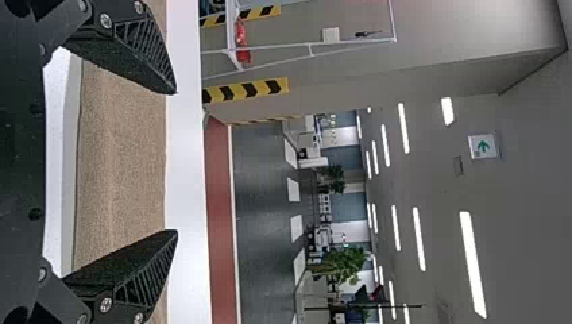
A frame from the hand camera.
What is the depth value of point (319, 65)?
Roughly 2.20m

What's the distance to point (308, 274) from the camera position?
Roughly 8.03m

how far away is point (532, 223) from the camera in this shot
Roughly 2.45m

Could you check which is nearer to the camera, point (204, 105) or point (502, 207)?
Point (204, 105)

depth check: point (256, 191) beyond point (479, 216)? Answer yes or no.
Yes

